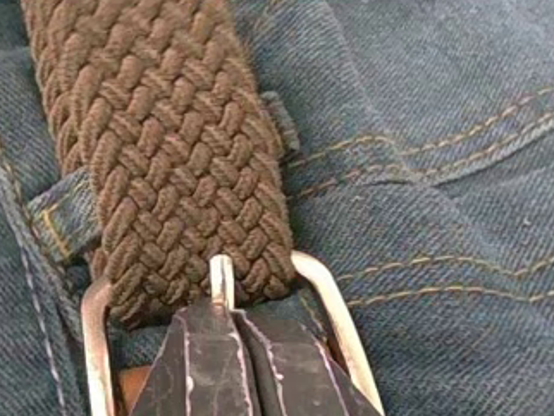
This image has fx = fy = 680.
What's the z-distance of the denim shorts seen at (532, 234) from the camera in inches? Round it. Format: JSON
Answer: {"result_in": 5}
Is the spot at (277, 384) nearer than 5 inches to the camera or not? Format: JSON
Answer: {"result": true}
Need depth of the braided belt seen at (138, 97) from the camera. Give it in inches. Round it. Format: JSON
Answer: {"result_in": 4}
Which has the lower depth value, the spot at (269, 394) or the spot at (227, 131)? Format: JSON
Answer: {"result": "spot at (269, 394)"}
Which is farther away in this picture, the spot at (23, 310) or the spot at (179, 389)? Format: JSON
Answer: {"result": "spot at (23, 310)"}
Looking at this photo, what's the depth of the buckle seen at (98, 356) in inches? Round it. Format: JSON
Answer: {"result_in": 4}
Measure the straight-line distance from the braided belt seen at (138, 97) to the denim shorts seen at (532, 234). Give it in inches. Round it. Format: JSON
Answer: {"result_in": 3}
